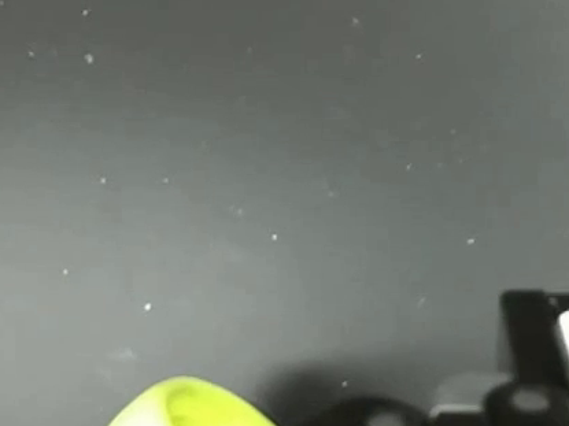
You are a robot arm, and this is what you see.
Q1. Estimate how far from the lens the spot at [416, 132] is.
A1. About 26.4 cm.

Q2. Tell me if the spot at [479, 423] is nearer to the camera than 5 cm.
A2. No.

Q3. Q: distance between the spot at [251, 247] and the spot at [55, 310]?
A3. About 5.8 cm.

Q4. what is distance of the spot at [26, 67] to the camera
A4. About 28.9 cm.

